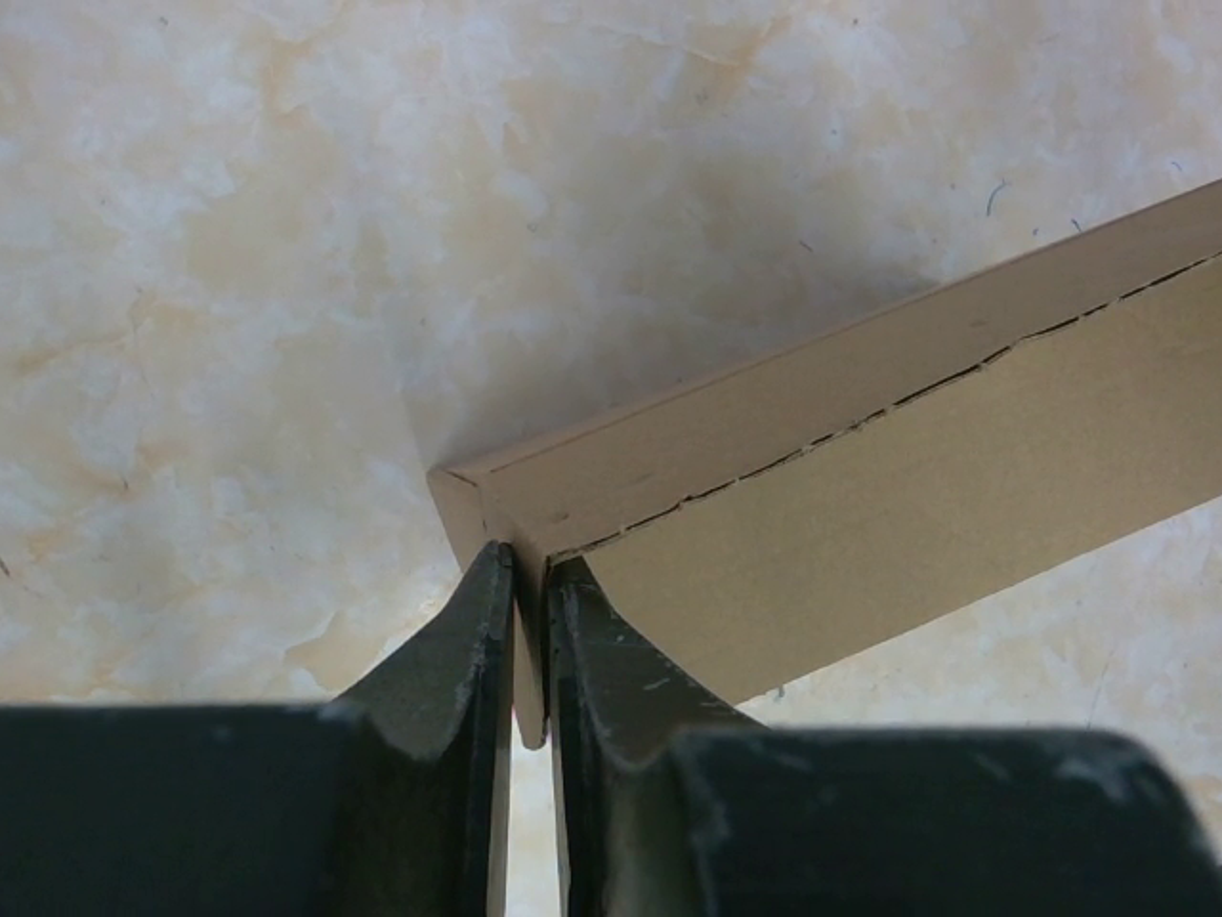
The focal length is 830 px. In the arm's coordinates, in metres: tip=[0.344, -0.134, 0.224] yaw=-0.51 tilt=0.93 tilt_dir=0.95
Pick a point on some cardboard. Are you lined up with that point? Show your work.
Cardboard: at (904, 463)
Spot straight below the gripper: (459, 530)
Gap right in the picture ≈ 0.085 m
Gap up in the picture ≈ 0.021 m
Picture right, in the arm's axes = (cos(yaw), sin(yaw)) = (cos(-0.51), sin(-0.51)) = (0.873, -0.488)
Picture up, in the arm's axes = (-sin(yaw), cos(yaw)) = (0.488, 0.873)
Move = gap right × picture right + gap up × picture up = 0.085 × (0.873, -0.488) + 0.021 × (0.488, 0.873) = (0.084, -0.023) m
Target = tip + move = (0.344, -0.134) + (0.084, -0.023) = (0.428, -0.157) m
Length of the move = √(0.084² + (-0.023)²) = 0.087 m
Lined up (within 0.02 m)? 0.087 ≥ 0.02, so no
